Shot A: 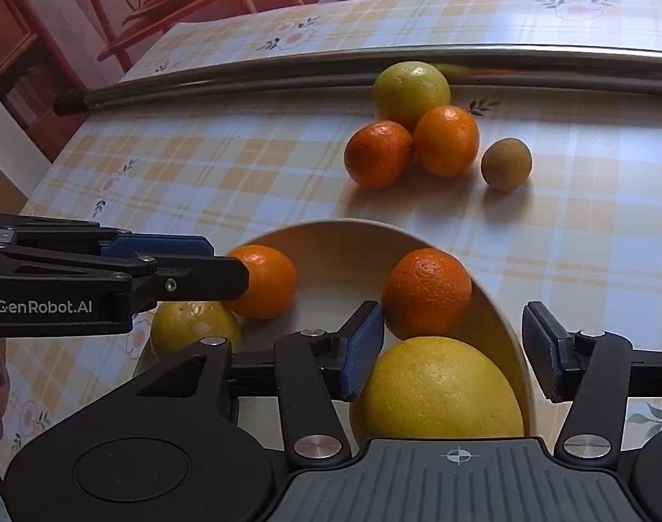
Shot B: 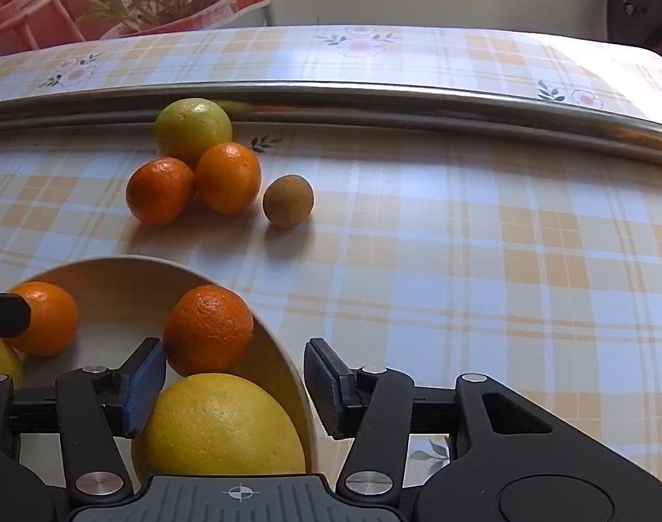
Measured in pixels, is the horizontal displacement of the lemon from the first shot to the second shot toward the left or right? Left
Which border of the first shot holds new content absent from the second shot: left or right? Left
